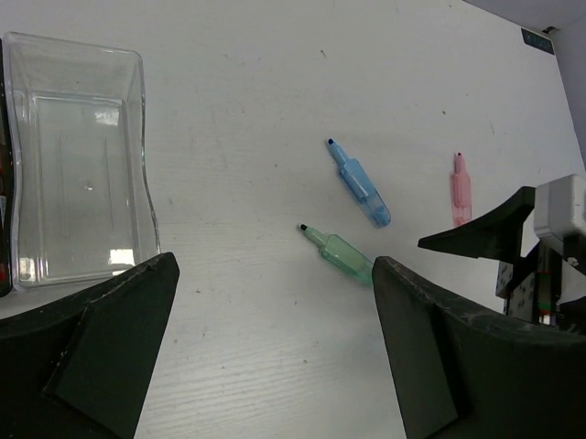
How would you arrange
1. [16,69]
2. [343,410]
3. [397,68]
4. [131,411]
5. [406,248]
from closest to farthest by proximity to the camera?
[131,411] → [16,69] → [343,410] → [406,248] → [397,68]

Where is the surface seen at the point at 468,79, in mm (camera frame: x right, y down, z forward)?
(286, -226, 560)

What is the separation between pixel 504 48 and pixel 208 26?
548 mm

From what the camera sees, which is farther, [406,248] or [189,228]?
[406,248]

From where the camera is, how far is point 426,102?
1.635 feet

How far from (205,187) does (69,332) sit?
25.6 centimetres

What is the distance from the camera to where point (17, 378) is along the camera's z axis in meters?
0.06

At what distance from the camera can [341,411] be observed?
34.7 cm

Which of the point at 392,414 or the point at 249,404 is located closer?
the point at 249,404

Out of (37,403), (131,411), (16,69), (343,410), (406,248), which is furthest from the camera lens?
(406,248)

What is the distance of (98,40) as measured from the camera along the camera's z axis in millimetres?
307

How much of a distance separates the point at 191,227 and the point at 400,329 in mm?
235

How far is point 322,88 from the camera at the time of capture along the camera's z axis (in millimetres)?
415

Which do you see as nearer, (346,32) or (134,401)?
(134,401)

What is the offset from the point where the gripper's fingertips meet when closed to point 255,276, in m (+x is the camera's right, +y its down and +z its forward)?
(-0.023, 0.033, 0.184)

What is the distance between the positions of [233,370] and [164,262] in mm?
202

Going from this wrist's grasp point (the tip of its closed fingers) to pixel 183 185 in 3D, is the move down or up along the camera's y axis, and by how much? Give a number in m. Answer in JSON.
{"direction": "up", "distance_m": 0.050}

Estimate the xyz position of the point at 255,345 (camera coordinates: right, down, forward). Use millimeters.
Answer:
(-28, 109, 320)

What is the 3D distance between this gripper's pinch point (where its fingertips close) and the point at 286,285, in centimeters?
20.1

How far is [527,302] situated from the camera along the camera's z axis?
255mm

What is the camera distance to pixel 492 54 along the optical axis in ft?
1.99

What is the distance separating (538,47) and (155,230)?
80.3 cm

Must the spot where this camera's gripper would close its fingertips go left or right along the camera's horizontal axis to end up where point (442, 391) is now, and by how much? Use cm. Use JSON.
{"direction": "right", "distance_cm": 4.2}

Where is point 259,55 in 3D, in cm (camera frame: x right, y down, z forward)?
(-2.8, -18.0, 38.3)

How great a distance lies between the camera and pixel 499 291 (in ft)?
1.07

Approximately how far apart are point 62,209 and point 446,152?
1.515 feet

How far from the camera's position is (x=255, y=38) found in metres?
0.39
